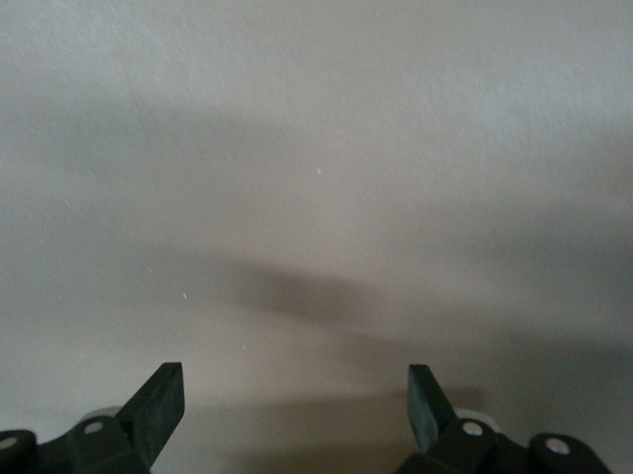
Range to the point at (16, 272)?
23cm
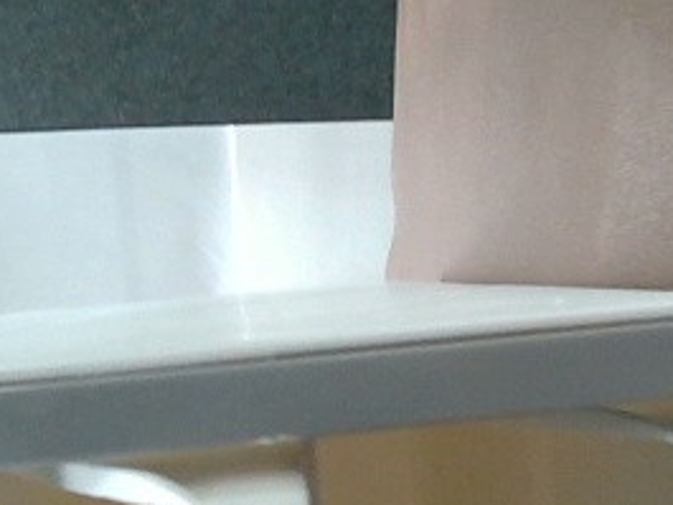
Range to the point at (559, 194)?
29cm
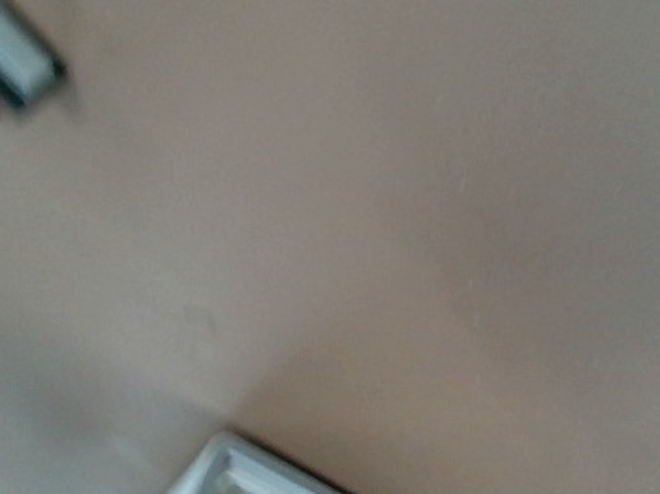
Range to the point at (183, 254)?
43cm
